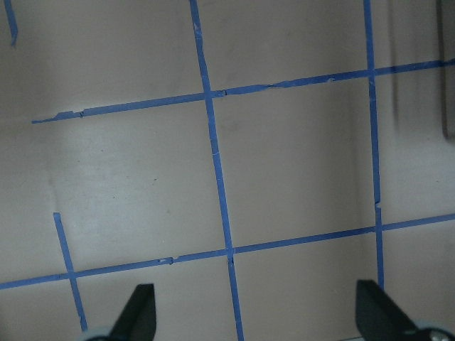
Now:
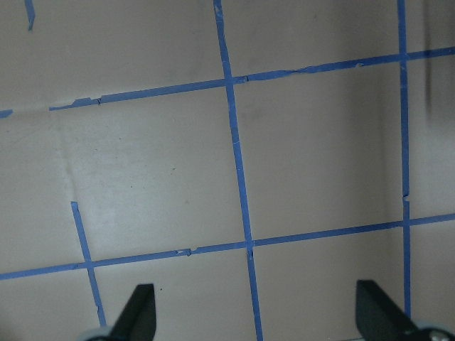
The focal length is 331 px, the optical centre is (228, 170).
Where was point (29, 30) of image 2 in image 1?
[12, 46]
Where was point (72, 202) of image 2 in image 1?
[54, 213]
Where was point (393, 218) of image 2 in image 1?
[366, 224]
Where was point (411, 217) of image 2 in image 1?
[383, 223]
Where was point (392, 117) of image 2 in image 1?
[362, 128]
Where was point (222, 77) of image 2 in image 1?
[202, 91]
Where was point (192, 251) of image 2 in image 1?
[174, 260]
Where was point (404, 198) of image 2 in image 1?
[376, 205]
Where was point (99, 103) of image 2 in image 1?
[81, 116]
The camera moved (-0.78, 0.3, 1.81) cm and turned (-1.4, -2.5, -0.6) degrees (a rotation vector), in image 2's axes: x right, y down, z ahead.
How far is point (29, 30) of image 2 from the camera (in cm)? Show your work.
Match in image 1: (12, 46)
Lens distortion: small
With the camera's turn undone = (12, 46) rotated by (1.4, 2.5, 0.6) degrees = (31, 38)
Shift in y = 38 - 30 = 8 px, too small to triangulate
Depth by eye: about 43.3 cm
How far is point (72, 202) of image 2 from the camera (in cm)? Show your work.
Match in image 1: (54, 213)
Lens distortion: small
With the camera's turn undone = (54, 213) rotated by (1.4, 2.5, 0.6) degrees = (72, 202)
Shift in x = 72 - 72 = 0 px, too small to triangulate
Depth by eye: about 48.4 cm
